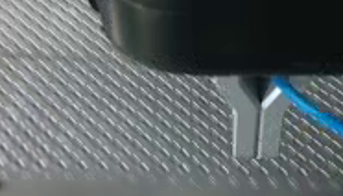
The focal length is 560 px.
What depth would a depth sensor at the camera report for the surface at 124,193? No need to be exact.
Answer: 533 mm.
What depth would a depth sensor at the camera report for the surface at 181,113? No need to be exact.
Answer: 613 mm.
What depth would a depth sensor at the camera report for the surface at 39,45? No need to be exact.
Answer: 697 mm.
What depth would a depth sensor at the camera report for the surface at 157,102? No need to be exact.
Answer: 626 mm.
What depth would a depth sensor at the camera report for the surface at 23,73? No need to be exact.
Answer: 658 mm.
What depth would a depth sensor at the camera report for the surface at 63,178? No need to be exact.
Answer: 546 mm.
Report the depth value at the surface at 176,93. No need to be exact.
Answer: 637 mm.
